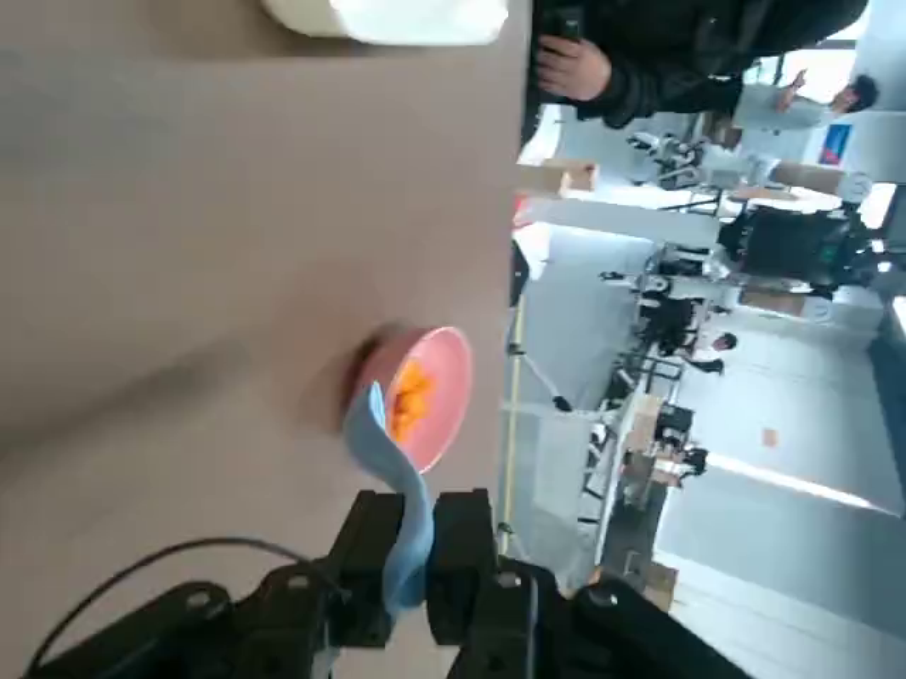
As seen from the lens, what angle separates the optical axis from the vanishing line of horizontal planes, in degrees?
26°
